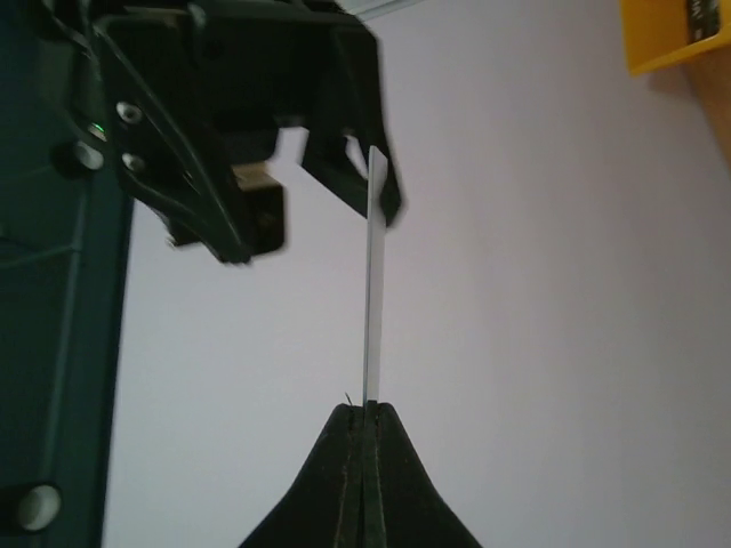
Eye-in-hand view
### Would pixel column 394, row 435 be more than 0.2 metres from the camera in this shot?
No

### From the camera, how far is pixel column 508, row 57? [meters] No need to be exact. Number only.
0.71

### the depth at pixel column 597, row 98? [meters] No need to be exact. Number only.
0.64

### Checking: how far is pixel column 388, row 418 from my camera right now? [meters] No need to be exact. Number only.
0.08

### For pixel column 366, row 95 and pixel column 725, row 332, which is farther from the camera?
pixel column 725, row 332

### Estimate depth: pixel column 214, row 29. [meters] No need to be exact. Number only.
0.15

